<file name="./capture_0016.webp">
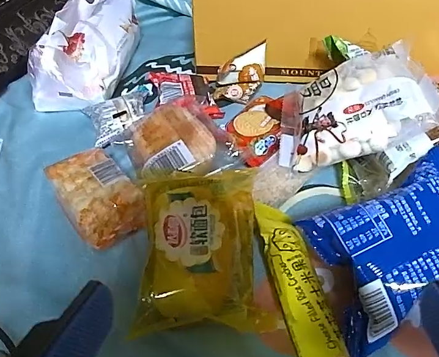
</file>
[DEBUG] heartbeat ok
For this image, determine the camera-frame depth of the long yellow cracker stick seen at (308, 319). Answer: ~7in
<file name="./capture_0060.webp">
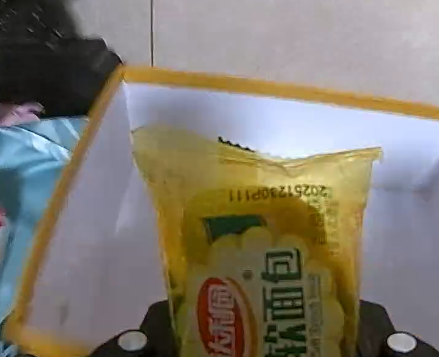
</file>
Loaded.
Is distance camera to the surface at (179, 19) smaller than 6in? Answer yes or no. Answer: no
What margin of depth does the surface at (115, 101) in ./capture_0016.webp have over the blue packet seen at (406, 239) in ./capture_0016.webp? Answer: ~7in
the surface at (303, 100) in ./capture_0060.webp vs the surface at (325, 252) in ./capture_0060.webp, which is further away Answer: the surface at (303, 100) in ./capture_0060.webp
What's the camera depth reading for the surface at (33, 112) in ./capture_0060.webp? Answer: ~14in
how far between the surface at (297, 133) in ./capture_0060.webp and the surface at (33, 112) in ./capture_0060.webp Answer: ~11in
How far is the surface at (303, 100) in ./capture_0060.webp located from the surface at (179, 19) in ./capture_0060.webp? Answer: ~7in
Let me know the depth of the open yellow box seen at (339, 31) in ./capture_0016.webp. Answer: ~13in
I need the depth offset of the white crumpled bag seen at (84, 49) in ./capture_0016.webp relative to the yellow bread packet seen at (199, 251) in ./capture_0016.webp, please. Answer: ~7in
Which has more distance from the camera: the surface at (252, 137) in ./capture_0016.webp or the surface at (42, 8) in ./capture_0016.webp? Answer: the surface at (42, 8) in ./capture_0016.webp
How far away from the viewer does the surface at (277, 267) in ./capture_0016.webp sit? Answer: ~8in
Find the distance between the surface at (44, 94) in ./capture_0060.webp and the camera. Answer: ~14in
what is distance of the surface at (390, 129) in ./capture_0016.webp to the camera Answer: ~8in
